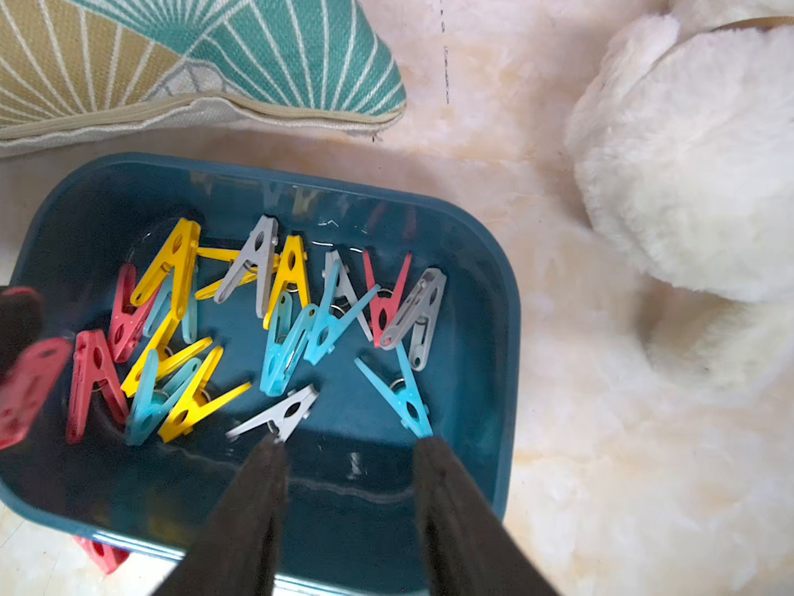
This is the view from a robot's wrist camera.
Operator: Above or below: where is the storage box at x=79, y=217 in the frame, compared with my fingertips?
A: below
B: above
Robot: B
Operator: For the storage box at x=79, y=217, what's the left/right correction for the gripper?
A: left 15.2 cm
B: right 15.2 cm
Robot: A
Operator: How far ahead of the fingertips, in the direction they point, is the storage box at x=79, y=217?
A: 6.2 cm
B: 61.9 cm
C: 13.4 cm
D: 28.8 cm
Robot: C
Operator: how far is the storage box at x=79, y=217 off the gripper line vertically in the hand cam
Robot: up 1.2 cm
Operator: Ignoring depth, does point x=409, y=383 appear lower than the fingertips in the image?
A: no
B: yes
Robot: A
